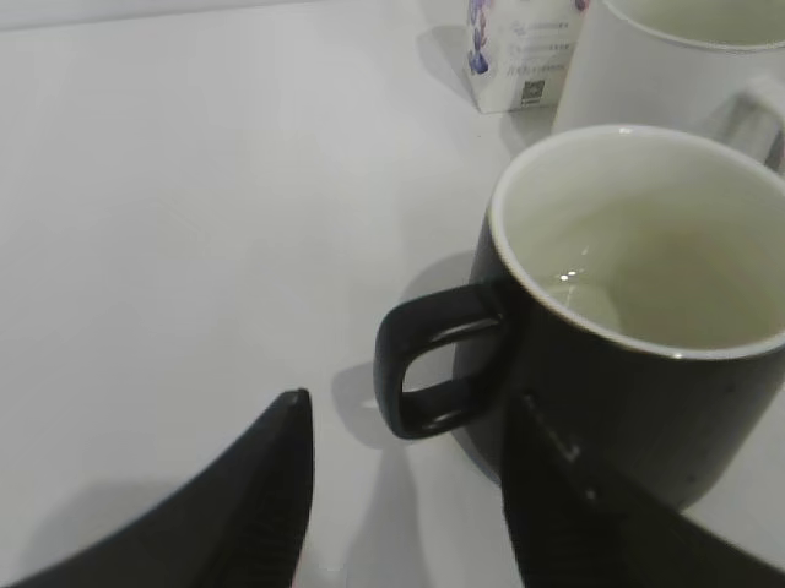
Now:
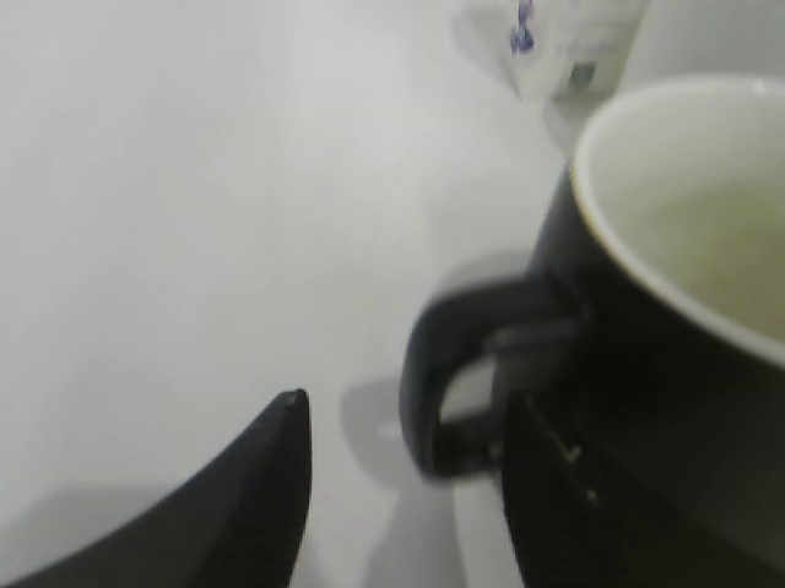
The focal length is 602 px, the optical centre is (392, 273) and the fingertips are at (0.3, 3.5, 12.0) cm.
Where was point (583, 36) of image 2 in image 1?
[530, 59]
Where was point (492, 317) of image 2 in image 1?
[435, 318]
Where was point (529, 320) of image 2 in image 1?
[462, 319]
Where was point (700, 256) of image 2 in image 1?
[611, 256]
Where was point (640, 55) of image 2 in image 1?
[572, 81]
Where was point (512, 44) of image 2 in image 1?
[470, 66]
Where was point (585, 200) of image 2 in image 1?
[497, 234]
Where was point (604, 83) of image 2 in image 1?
[551, 97]
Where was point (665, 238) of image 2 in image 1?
[583, 244]
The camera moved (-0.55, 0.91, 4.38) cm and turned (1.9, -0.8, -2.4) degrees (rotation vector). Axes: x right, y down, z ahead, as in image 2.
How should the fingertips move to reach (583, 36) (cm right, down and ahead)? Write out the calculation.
Same point in image 1: (530, 59)
Lens distortion: small
With the camera's turn undone = (530, 59) rotated by (-1.9, 0.8, 2.4) degrees = (546, 87)
Disparity in y = 87 - 36 = 51 px
Pixels from centre = 87 - 273 = -186 px
Depth = (focal length × move down - pixels from centre × move ahead) / disparity = (602 × 0.91 - (-186) × 4.38) / 51 = (547.82 - (-814.68)) / 51 = 1362.5 / 51 = 26.7 cm
Right of the camera = (x - centre x) × depth / focal length = (583 - 392) × 26.7 / 602 = 8.5 cm
Down from the camera = (y - centre y) × depth / focal length = (36 - 273) × 26.7 / 602 = -10.5 cm
From the fingertips = (right, down, depth) - fingertips = (8.5, -10.5, 26.7) - (0.3, 3.5, 12.0) = (8.2, -14.0, 14.7) cm
Would the fingertips close on that exact spot? no
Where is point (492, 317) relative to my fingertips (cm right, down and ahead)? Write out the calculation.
Same point in image 1: (435, 318)
Lens distortion: small
With the camera's turn undone = (435, 318) rotated by (-1.9, 0.8, 2.4) degrees = (441, 340)
Disparity in x = 441 - 492 = -51 px
Pixels from centre = 441 - 392 = 49 px
Depth = (focal length × move right - pixels from centre × move ahead) / disparity = (602 × (-0.55) - 49 × 4.38) / (-51) = (-331.1 - 214.62) / (-51) = -545.72 / (-51) = 10.7 cm
Right of the camera = (x - centre x) × depth / focal length = (492 - 392) × 10.7 / 602 = 1.8 cm
Down from the camera = (y - centre y) × depth / focal length = (317 - 273) × 10.7 / 602 = 0.8 cm
From the fingertips = (right, down, depth) - fingertips = (1.8, 0.8, 10.7) - (0.3, 3.5, 12.0) = (1.5, -2.7, -1.3) cm
Would the fingertips close on that exact spot? no
